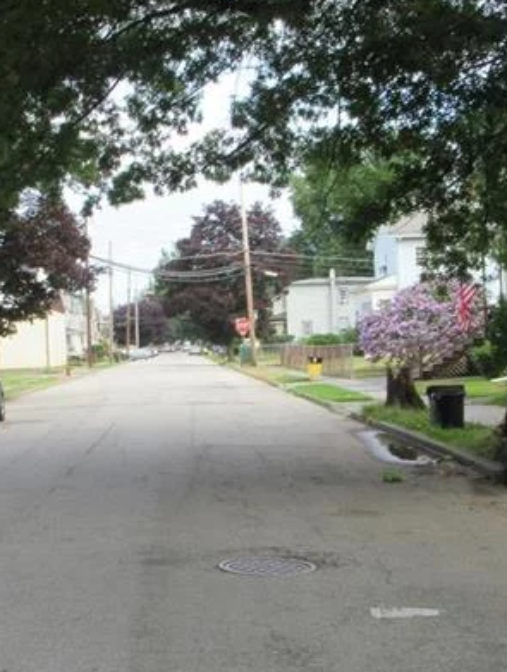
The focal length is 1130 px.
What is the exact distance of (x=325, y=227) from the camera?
1586cm

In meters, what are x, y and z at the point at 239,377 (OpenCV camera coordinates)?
(-0.62, 1.86, 52.64)

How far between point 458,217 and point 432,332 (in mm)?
12432

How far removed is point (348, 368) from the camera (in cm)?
4564

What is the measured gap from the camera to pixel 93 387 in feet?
150

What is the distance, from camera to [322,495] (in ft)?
40.9

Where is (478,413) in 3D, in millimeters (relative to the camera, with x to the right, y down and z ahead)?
(4231, 1442, 21413)

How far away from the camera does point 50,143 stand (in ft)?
49.0

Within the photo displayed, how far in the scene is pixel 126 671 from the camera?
5.99 metres

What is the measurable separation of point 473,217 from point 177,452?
646 centimetres

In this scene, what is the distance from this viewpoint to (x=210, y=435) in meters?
20.8

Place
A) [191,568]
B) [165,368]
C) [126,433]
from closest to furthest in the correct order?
[191,568]
[126,433]
[165,368]

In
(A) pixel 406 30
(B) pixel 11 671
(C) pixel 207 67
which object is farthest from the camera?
(C) pixel 207 67

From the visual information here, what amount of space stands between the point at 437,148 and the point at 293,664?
24.9 feet

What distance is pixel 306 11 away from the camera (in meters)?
12.7

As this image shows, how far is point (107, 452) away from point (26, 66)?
23.0ft

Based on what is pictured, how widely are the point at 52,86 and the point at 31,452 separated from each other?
693 centimetres

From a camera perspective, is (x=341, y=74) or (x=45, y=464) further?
(x=45, y=464)

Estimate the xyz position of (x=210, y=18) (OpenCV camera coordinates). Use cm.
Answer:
(-53, -390, 1364)

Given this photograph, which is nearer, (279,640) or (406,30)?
(279,640)

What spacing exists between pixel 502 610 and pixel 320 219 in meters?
8.83

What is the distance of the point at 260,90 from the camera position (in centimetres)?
1414

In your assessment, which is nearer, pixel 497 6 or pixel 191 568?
pixel 191 568
